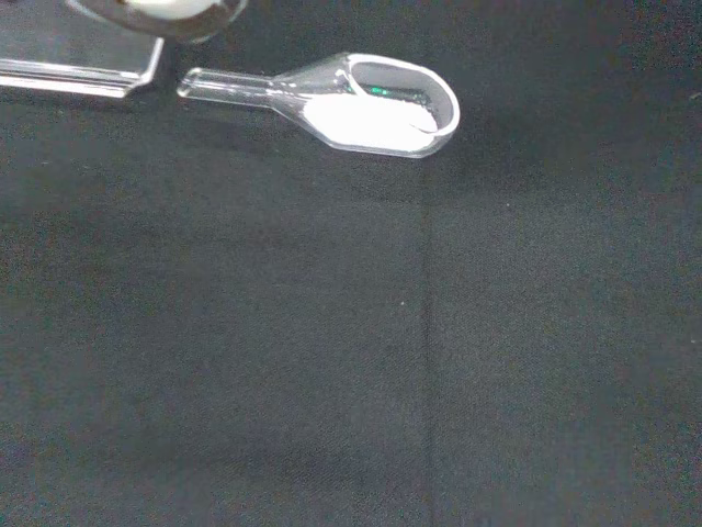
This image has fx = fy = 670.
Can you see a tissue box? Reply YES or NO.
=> NO.
Let me know the depth of the weighing funnel located at (366, 103). Measure in cm. Leave out the unit.
=> 25.9
